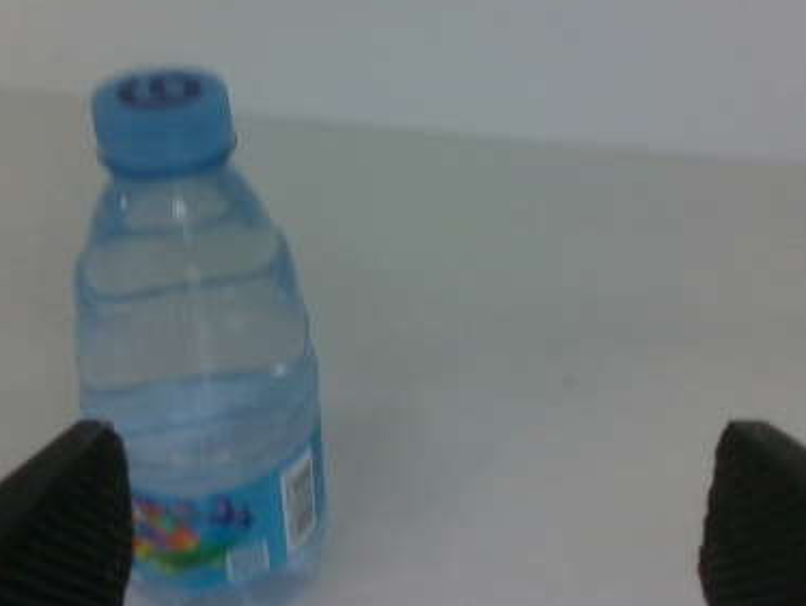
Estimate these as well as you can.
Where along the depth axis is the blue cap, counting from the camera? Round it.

Along the camera's viewing axis, the blue cap is 22 cm out.

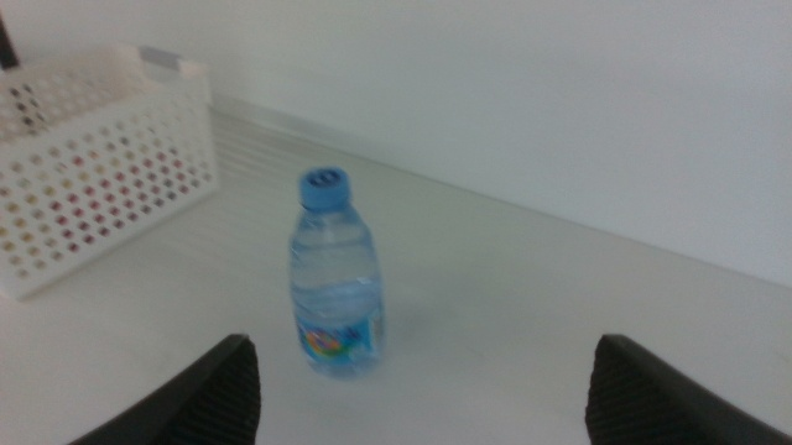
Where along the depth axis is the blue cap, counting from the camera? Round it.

Along the camera's viewing axis, the blue cap is 33 cm out.

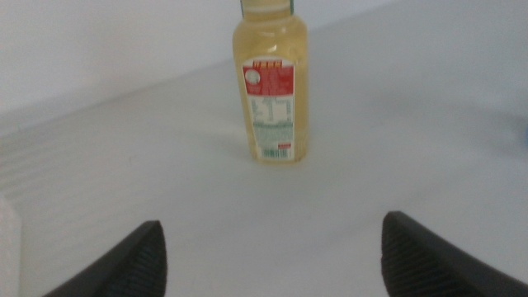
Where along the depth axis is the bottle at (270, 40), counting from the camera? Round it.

Along the camera's viewing axis, the bottle is 29 cm out.

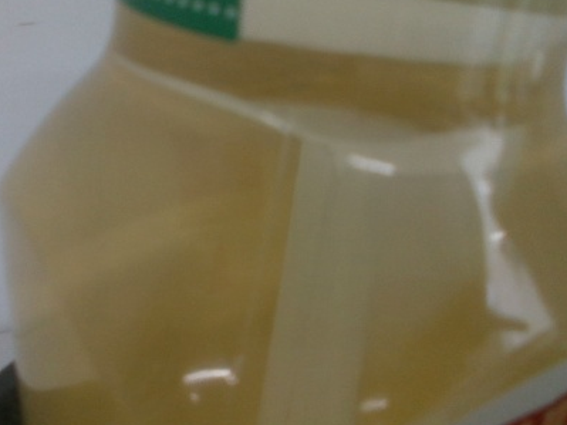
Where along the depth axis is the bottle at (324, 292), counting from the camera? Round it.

Along the camera's viewing axis, the bottle is 29 cm out.

